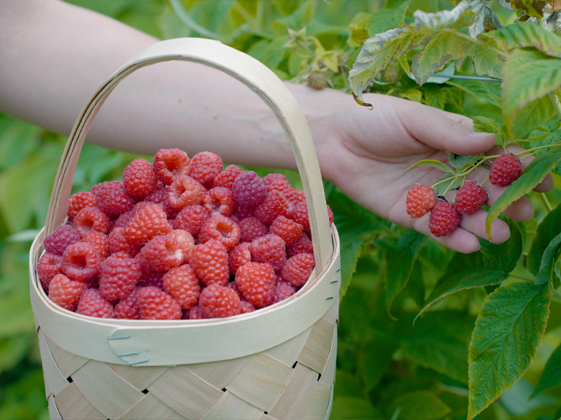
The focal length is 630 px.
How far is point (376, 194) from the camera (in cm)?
48.6
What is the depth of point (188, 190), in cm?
38.4
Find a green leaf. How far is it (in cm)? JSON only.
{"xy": [478, 267], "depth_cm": 41.5}
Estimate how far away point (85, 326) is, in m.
0.30
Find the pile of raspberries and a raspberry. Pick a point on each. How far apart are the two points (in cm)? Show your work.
Pile of raspberries: pixel (180, 243), depth ≈ 35.0 cm
Raspberry: pixel (210, 262), depth ≈ 33.1 cm
Difference across the image ≈ 2.1 cm
Depth difference = 35.0 − 33.1 = 1.9 cm
Total distance = √(difference across the image² + depth difference²) = √(2.1² + 1.9²) = 2.8 cm
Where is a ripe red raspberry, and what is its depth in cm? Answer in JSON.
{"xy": [147, 224], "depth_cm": 35.1}
